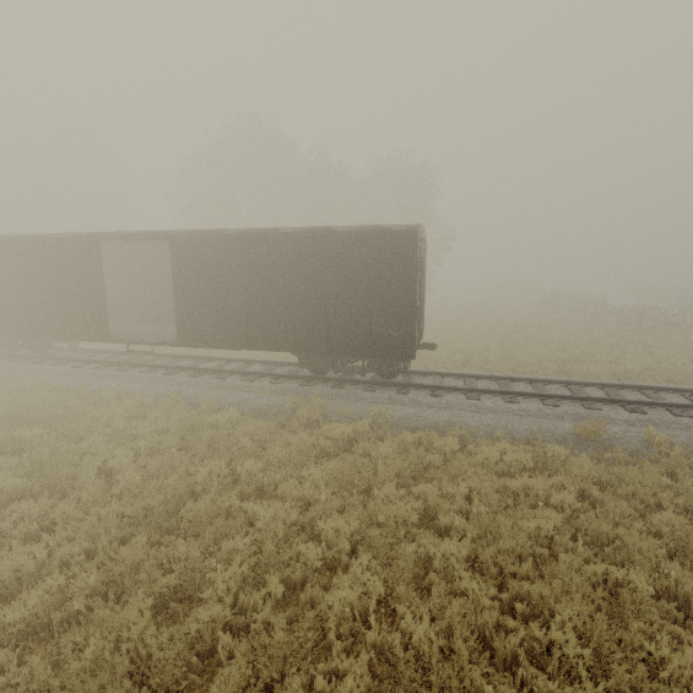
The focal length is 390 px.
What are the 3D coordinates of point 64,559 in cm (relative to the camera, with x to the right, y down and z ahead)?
(-415, 313, 596)

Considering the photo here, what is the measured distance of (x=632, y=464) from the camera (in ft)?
28.7

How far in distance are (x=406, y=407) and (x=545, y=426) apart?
140 inches

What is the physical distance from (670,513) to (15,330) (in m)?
20.2

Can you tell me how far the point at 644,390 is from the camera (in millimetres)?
11878

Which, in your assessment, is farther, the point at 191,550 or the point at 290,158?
the point at 290,158

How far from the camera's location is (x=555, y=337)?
2312 centimetres

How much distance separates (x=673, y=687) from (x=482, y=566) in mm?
2116

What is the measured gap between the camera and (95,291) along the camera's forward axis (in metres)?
13.8

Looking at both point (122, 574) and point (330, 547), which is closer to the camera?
point (122, 574)

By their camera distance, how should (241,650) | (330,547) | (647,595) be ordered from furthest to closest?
(330,547) → (647,595) → (241,650)

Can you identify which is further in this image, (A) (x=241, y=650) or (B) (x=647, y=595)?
(B) (x=647, y=595)

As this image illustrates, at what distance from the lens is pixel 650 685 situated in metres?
4.08

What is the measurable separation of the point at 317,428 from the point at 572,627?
6.62m

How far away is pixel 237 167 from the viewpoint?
32.8 meters

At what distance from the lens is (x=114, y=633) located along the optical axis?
15.1 ft

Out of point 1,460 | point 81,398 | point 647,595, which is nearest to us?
point 647,595

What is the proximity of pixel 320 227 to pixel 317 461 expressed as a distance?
7133 mm

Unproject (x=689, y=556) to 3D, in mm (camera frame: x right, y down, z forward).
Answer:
(5195, 3158, 5965)

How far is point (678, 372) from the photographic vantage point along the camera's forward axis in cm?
1546

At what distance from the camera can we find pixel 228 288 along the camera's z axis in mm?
12399
